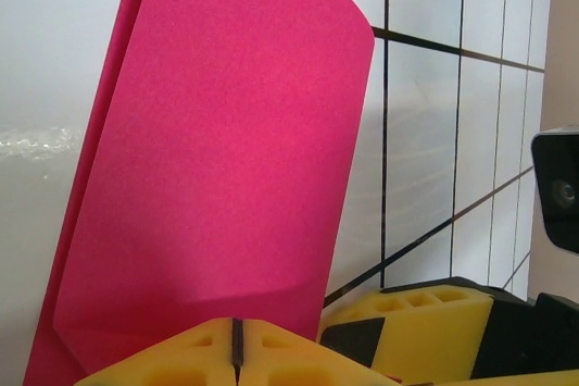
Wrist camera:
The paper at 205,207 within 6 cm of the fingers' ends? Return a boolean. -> True
